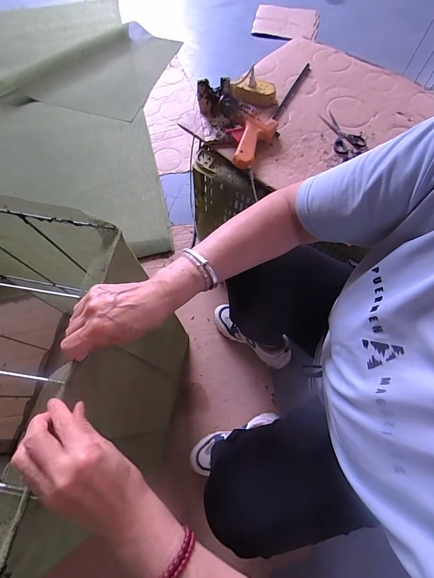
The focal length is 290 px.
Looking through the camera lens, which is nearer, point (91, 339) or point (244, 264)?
point (91, 339)

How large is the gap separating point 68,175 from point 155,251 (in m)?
0.470

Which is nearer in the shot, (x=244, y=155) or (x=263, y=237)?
(x=263, y=237)

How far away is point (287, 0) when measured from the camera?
1532 mm

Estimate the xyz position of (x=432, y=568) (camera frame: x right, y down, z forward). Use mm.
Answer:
(155, 201, 208)

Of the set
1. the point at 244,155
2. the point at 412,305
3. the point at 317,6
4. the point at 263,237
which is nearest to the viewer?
the point at 412,305

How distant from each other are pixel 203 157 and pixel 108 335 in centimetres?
60.8

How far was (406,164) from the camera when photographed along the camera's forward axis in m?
0.251

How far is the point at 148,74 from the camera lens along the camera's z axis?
4.257 feet

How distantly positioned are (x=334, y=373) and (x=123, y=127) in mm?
1261

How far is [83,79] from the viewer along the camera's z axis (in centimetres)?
122.4

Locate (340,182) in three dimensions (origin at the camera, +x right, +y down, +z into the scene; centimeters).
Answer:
(13.4, -11.6, 31.6)

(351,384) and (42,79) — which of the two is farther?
(42,79)

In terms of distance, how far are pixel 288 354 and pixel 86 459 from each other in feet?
2.057

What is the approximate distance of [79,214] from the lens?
0.377 m

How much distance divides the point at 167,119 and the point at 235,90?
55.8cm

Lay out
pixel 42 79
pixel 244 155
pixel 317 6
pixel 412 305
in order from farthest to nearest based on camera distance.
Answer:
pixel 317 6
pixel 42 79
pixel 244 155
pixel 412 305

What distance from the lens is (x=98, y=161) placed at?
1114 mm

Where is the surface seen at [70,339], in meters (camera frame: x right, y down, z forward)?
(-0.153, 0.052, 0.303)

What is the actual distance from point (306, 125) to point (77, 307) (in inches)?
29.02

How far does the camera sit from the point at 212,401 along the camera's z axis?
0.827 meters

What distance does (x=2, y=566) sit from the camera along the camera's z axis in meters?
0.255

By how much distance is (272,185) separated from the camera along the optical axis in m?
0.695
